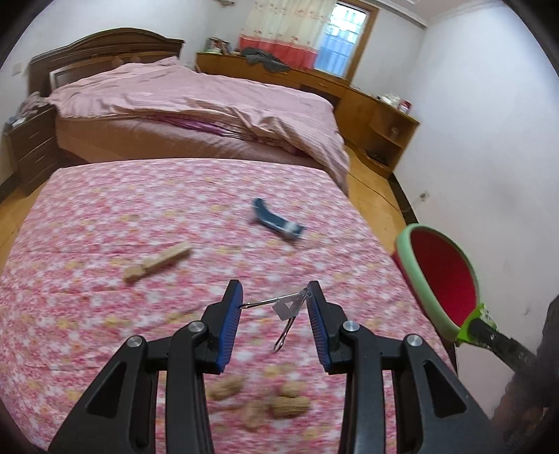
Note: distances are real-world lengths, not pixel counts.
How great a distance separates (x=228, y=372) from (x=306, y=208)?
9.72 inches

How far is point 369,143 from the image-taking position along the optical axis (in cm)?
240.7

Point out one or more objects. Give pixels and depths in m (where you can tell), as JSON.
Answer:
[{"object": "wooden cabinet", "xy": [367, 104], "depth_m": 2.241}, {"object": "blue wrapper", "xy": [277, 219], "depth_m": 0.271}, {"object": "pink quilt", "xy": [196, 104], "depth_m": 0.739}, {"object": "clear binder clip", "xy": [288, 307]}, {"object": "pink floral table cover", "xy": [104, 227], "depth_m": 0.195}, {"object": "wooden clothespin", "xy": [155, 262], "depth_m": 0.180}]

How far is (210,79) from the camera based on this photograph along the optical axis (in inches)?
59.33

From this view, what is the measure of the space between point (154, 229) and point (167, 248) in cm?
3.4

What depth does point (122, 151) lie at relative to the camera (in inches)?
30.08

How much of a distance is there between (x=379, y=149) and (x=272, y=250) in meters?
2.715

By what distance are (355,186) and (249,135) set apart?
4.438 ft

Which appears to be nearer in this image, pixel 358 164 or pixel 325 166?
pixel 325 166

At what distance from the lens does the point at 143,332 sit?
0.139 meters

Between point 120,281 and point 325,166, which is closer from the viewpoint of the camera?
point 120,281

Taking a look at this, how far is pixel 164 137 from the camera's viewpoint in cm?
71.3

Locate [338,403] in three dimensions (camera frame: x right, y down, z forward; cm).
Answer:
(5.3, 14.9, 13.5)

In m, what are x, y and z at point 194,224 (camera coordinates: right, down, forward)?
(-0.097, -0.007, 0.240)

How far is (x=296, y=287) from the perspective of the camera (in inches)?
8.54

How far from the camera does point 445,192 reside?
1.189m

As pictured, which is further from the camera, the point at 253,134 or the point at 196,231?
the point at 253,134

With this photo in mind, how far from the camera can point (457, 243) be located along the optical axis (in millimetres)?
956
